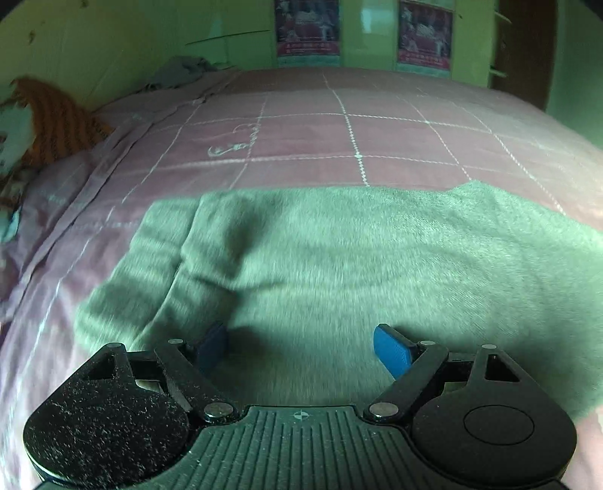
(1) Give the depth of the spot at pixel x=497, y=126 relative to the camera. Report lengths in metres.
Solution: 0.451 metres.
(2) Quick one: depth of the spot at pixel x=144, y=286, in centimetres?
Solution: 14.1 centimetres.
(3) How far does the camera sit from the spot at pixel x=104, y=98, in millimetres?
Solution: 667 millimetres.
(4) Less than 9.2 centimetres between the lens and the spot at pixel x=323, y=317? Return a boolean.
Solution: False
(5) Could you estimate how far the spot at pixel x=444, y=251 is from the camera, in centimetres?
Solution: 19.4 centimetres.
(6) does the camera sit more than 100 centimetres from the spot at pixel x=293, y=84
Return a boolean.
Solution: False
